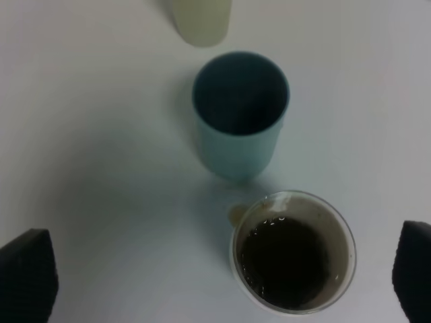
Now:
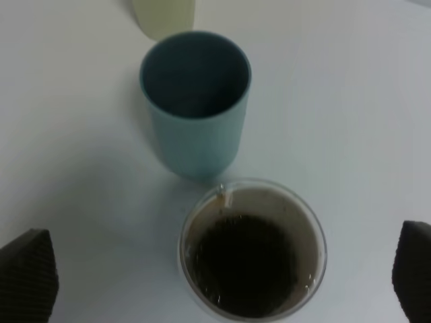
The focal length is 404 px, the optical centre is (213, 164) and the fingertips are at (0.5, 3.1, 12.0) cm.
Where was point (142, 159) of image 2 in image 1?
[185, 160]
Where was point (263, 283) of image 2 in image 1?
[298, 276]
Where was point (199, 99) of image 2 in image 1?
[239, 113]
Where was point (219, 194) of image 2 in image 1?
[263, 203]
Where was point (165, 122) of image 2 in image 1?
[212, 136]
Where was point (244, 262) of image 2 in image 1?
[282, 258]
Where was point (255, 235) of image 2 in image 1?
[291, 234]
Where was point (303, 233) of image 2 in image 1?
[335, 236]
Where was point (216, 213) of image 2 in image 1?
[258, 217]
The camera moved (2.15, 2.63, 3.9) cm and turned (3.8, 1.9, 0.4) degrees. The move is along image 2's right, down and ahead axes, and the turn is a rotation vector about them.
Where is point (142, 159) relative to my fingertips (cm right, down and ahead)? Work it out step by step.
In image 1: (185, 160)
Lens distortion: small
Corrected for the turn = (185, 160) rotated by (-3.8, -1.9, -0.4) degrees = (172, 187)
Shift in x = 172 - 142 = 30 px
Pixels from centre = 172 - 213 = -41 px
Depth = (focal length × move right - pixels from centre × move ahead) / shift = (404 × 2.15 - (-41) × 3.9) / 30 = (868.6 - (-159.9)) / 30 = 1028.5 / 30 = 34.3 cm
Right of the camera = (x - centre x) × depth / focal length = (142 - 213) × 34.3 / 404 = -6.0 cm
Down from the camera = (y - centre y) × depth / focal length = (159 - 164) × 34.3 / 404 = -0.4 cm
Offset = (right, down, depth) - fingertips = (-6.0, -0.4, 34.3) - (0.5, 3.1, 12.0) = (-6.5, -3.5, 22.3) cm
Is that point where the fingertips would close? no
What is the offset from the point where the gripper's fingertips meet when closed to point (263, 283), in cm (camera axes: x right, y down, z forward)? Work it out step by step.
In image 1: (298, 276)
Lens distortion: small
Corrected for the turn = (298, 276) rotated by (-3.8, -1.9, -0.4) degrees = (287, 304)
Shift in x = 287 - 263 = 24 px
Pixels from centre = 287 - 213 = 74 px
Depth = (focal length × move right - pixels from centre × move ahead) / shift = (404 × 2.15 - 74 × 3.9) / 24 = (868.6 - 288.6) / 24 = 580 / 24 = 24.2 cm
Right of the camera = (x - centre x) × depth / focal length = (263 - 213) × 24.2 / 404 = 3.0 cm
Down from the camera = (y - centre y) × depth / focal length = (283 - 164) × 24.2 / 404 = 7.1 cm
Offset = (right, down, depth) - fingertips = (3.0, 7.1, 24.2) - (0.5, 3.1, 12.0) = (2.5, 4.0, 12.2) cm
Is that point where the fingertips would close? no
